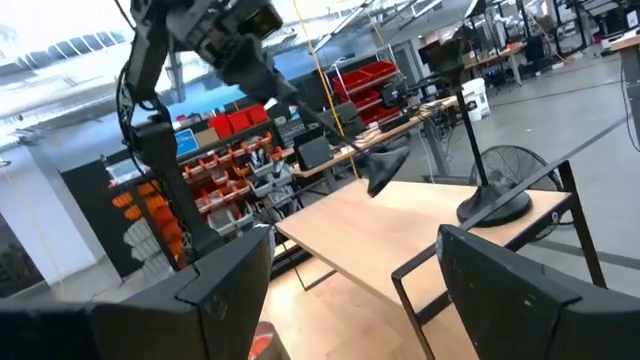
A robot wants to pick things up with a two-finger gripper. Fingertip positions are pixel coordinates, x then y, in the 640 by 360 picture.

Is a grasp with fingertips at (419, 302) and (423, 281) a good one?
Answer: No

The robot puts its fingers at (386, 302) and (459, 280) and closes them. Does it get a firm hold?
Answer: Yes

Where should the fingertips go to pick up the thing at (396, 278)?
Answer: [[409, 284], [438, 298]]

